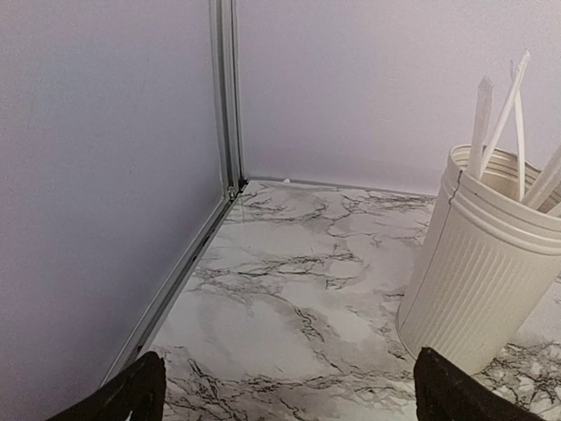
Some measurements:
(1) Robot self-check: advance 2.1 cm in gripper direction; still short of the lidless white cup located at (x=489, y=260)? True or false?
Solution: true
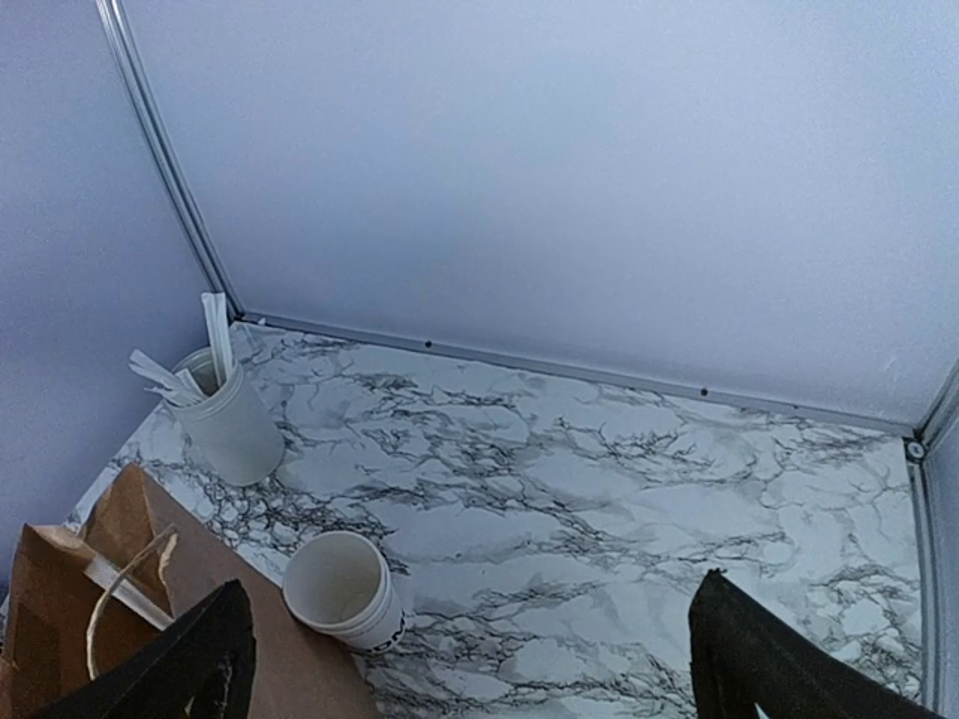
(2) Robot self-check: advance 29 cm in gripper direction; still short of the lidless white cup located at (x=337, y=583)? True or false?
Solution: false
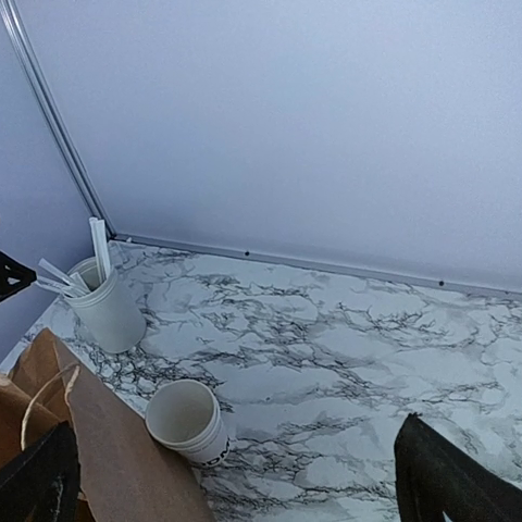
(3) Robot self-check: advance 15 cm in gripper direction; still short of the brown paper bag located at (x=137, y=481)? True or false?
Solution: false
